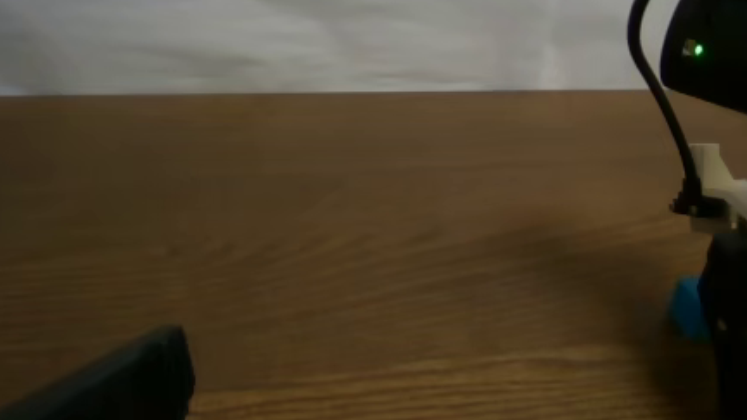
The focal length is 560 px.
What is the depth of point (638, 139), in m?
0.59
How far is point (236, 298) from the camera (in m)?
0.35
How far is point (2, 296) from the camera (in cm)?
33.3
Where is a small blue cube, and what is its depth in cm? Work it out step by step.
Position in the image: (685, 310)
Edges: (680, 280), (691, 337)
Size in the image = sqrt((691 - 680)**2 + (337 - 280)**2) = 58 px
Real size ~ 3.6 cm
Depth = focal length * real size / size in the image = 560 * 3.6 / 58 = 34.8 cm
